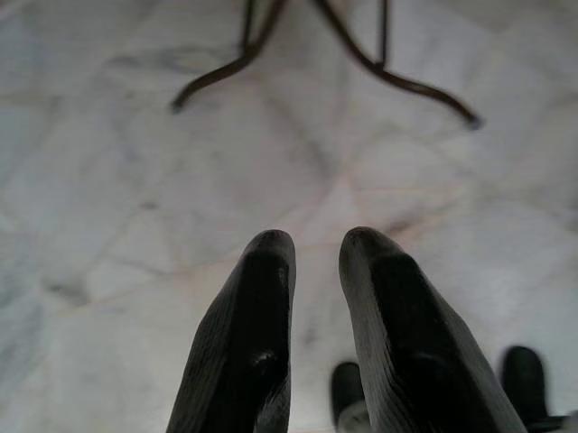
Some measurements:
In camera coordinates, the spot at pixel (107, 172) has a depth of 789 mm.
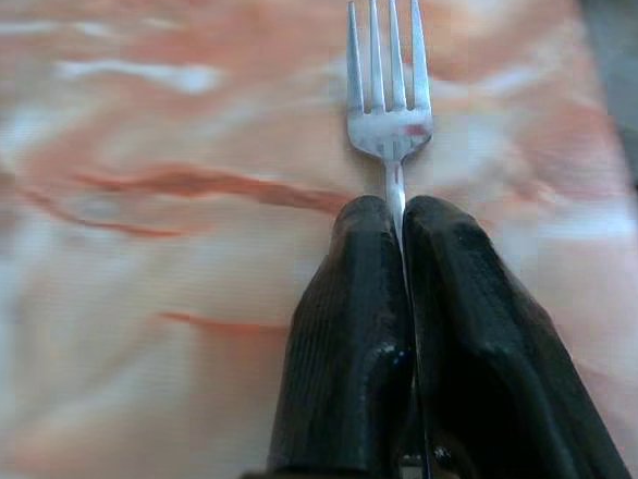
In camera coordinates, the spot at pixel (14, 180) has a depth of 131 mm.
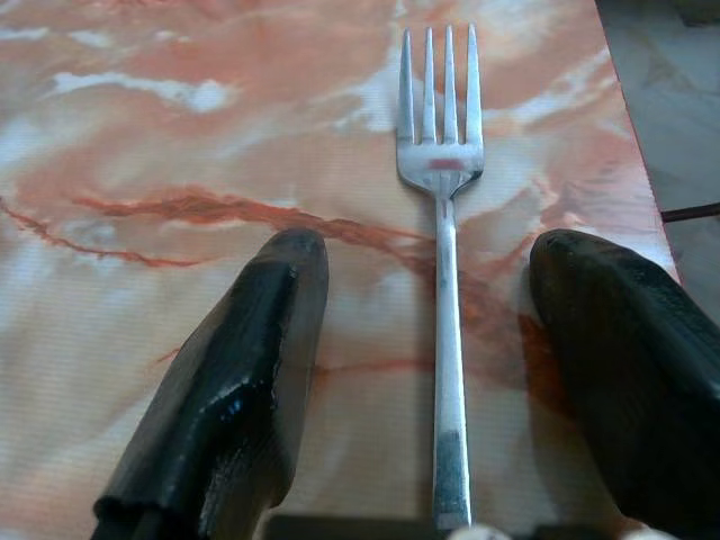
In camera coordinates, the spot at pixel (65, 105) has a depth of 154 mm.
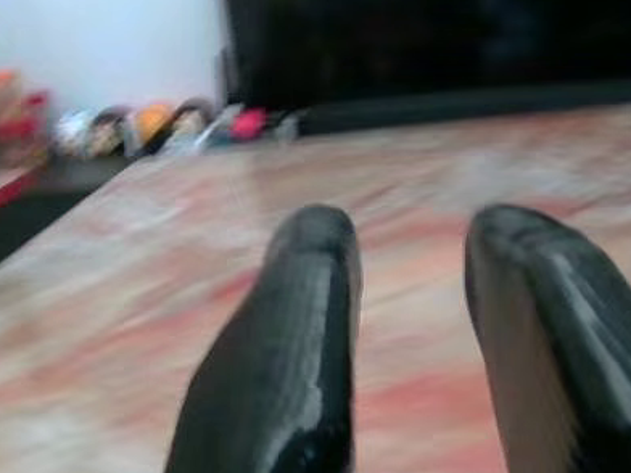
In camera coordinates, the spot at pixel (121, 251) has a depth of 544 mm.
